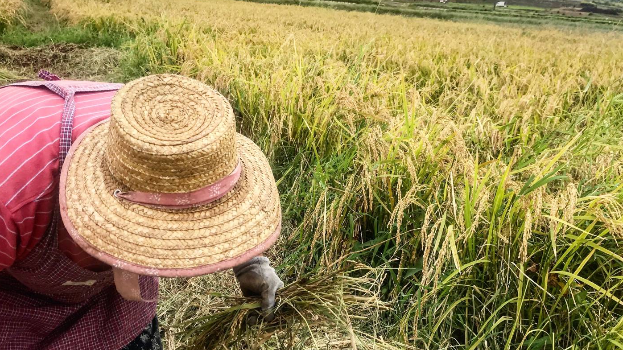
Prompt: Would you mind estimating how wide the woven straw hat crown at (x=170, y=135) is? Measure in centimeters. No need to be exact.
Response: 19

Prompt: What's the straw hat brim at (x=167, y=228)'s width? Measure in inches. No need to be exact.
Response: 14

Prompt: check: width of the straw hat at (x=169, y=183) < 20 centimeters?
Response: No

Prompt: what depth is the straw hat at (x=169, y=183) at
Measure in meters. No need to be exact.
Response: 0.94

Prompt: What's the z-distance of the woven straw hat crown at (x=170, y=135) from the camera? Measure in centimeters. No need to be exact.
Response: 92

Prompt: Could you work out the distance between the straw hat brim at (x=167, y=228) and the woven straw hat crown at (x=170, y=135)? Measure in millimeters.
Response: 148

